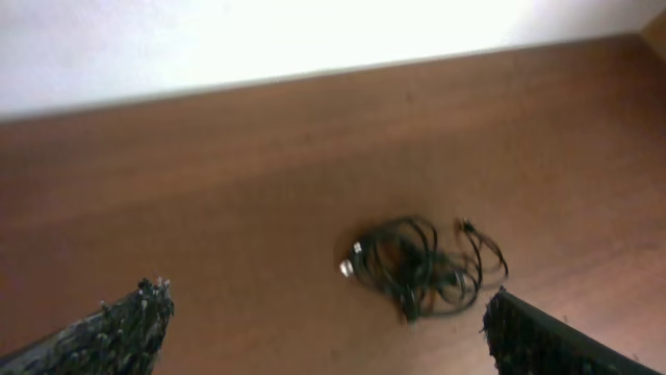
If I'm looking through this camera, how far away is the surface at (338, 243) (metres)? Maybe 0.412 metres.
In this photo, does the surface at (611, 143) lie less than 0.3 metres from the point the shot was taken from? no
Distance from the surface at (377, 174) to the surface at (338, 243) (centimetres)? Close to 11.6 centimetres.
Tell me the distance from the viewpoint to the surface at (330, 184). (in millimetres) 447 millimetres or so.
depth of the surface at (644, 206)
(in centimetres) Estimated at 54.3 centimetres.
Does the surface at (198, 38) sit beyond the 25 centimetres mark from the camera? yes
